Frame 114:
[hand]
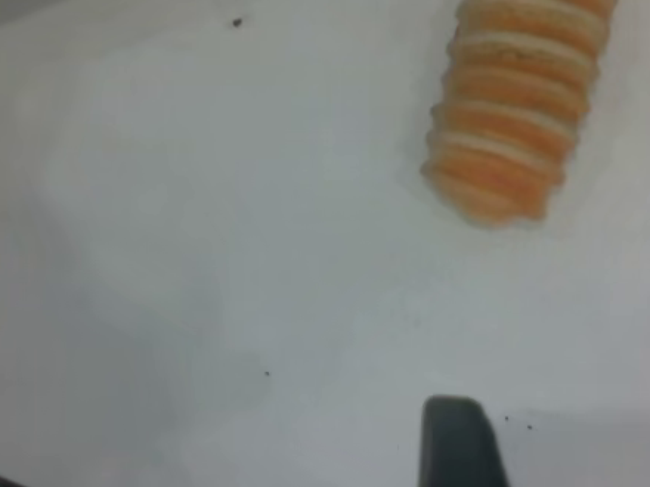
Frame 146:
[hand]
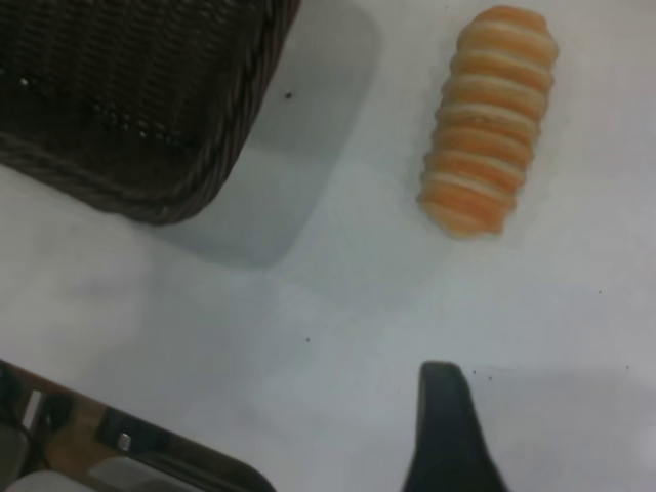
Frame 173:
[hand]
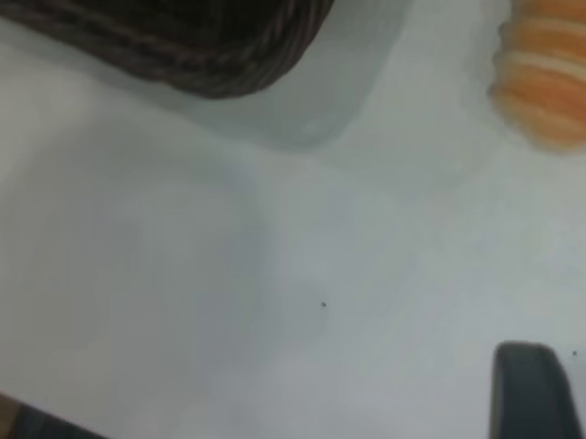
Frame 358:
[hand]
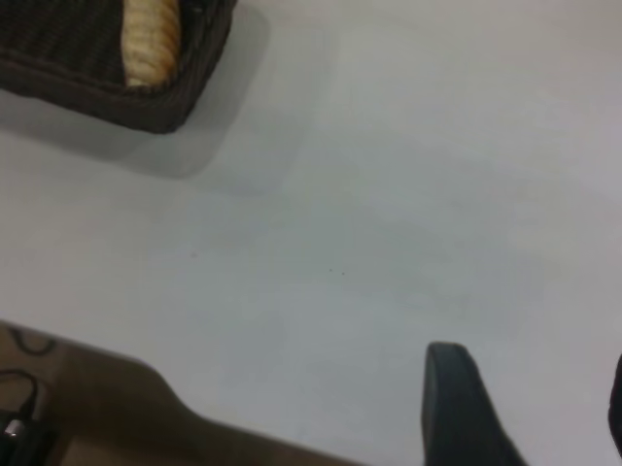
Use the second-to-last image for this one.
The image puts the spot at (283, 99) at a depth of 43.0 centimeters.
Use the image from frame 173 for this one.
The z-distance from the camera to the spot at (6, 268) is 44.9 centimeters.
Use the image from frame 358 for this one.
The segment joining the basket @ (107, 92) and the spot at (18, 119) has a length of 15.0 centimeters.
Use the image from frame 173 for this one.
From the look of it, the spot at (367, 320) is 40.3 centimeters from the camera.
